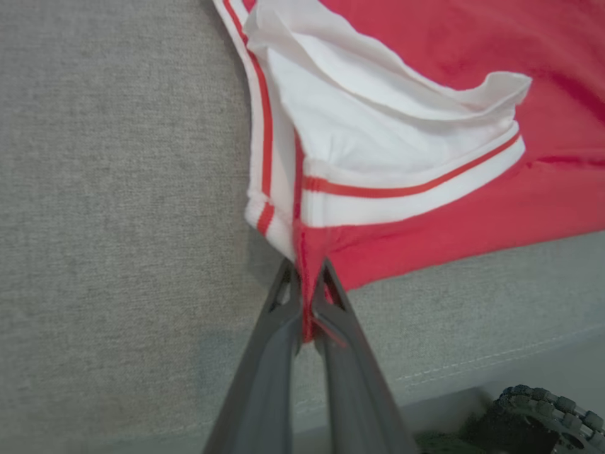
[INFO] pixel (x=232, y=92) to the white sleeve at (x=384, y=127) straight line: 7.4 centimetres
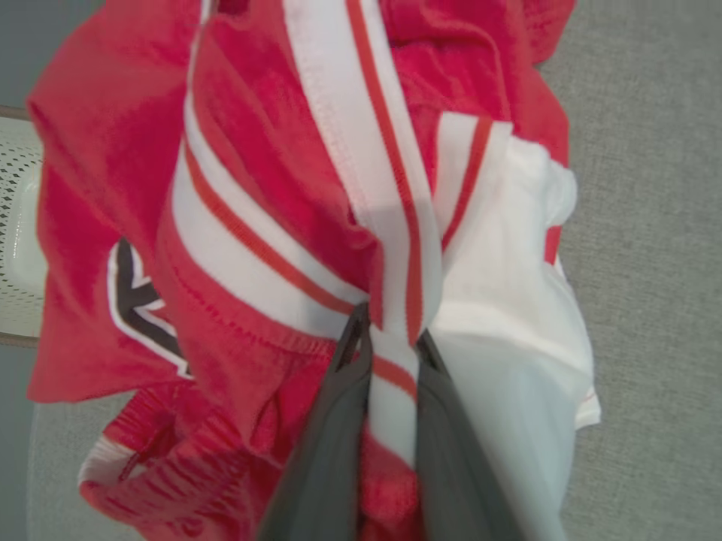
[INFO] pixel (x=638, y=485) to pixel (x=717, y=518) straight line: 3.8 centimetres
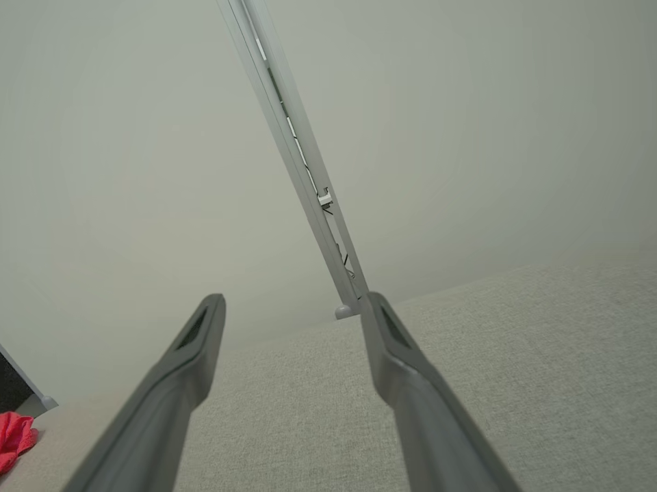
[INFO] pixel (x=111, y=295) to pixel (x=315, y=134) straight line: 60.5 centimetres
